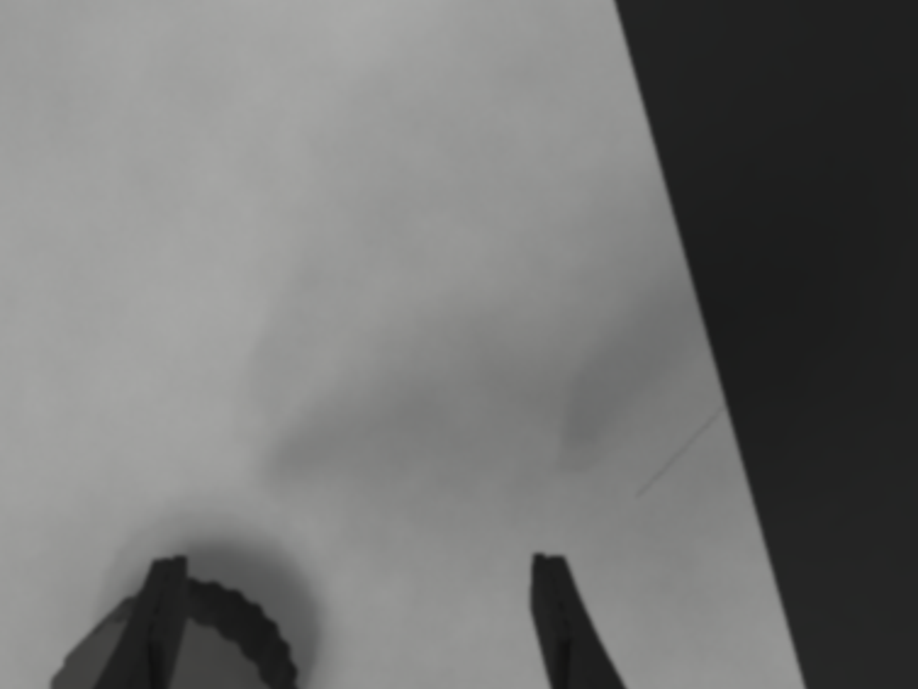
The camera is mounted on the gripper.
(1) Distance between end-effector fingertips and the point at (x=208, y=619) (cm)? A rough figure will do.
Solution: It measures 3 cm.
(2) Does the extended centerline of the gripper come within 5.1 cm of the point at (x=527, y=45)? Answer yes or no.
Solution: No.
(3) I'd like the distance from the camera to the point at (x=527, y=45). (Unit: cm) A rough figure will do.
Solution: Close to 20 cm.
